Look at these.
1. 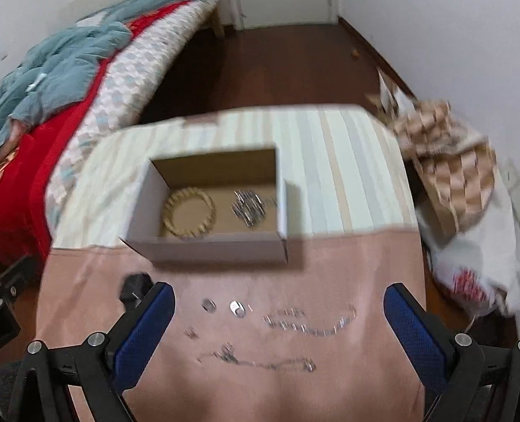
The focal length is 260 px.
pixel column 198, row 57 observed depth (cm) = 164.4
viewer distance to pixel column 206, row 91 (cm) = 132.6
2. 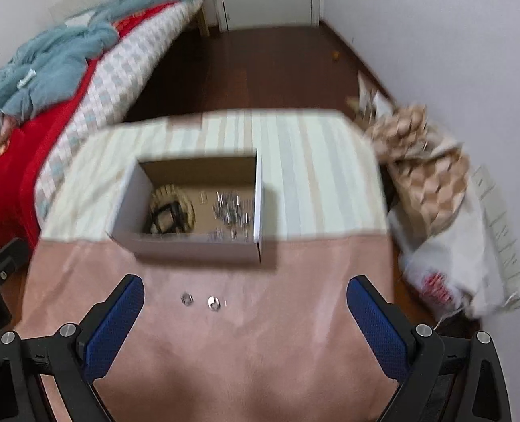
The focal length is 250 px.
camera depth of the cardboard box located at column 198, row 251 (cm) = 28.0
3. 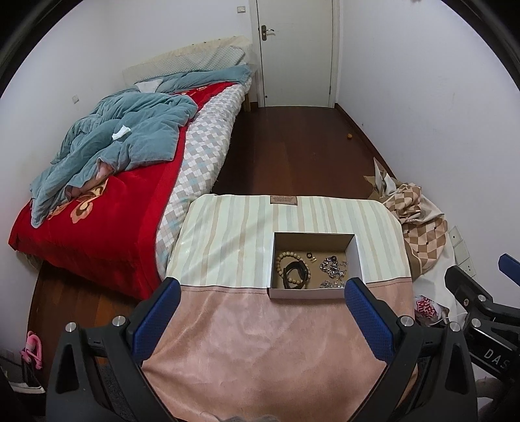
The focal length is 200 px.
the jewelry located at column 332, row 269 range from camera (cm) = 41.7
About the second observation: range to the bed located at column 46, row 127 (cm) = 43.4
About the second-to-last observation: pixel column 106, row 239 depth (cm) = 33.0
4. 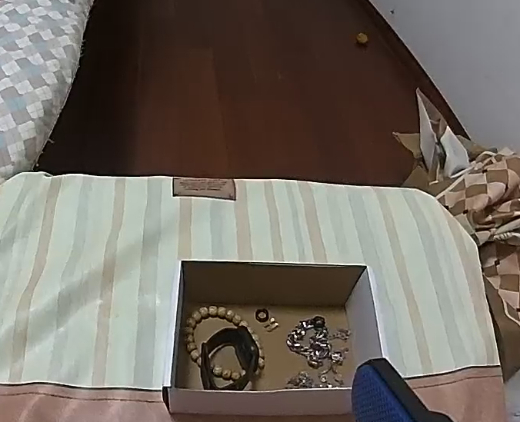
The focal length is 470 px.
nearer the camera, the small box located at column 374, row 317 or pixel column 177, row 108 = small box located at column 374, row 317
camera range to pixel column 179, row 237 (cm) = 51.3
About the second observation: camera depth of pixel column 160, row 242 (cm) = 26.0
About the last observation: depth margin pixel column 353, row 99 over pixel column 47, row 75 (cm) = 83.1
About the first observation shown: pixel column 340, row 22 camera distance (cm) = 176.6
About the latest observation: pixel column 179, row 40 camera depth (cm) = 168.7
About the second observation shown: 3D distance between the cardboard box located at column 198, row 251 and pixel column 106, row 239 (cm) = 17.4
